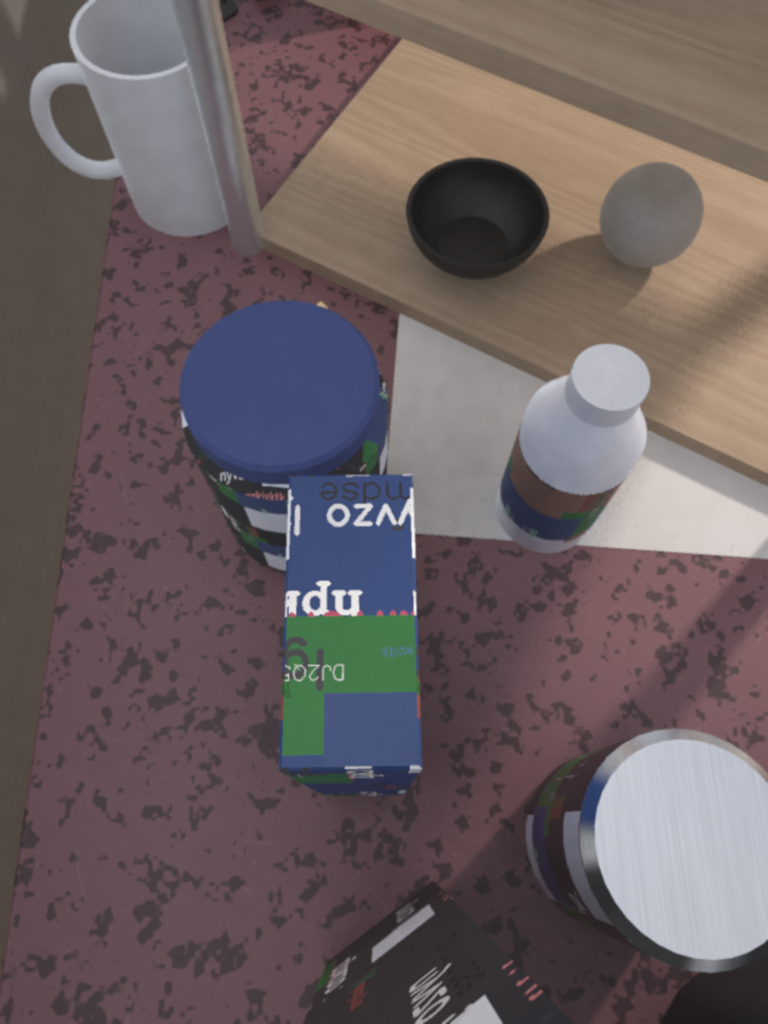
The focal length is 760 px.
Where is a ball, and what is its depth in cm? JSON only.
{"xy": [651, 214], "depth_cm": 41.5}
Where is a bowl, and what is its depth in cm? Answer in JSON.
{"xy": [477, 217], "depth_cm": 47.1}
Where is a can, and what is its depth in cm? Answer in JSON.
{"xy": [659, 847], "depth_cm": 24.9}
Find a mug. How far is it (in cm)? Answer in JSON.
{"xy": [138, 113], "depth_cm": 40.1}
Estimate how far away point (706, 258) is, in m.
0.465
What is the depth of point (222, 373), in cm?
30.0
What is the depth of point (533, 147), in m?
0.499
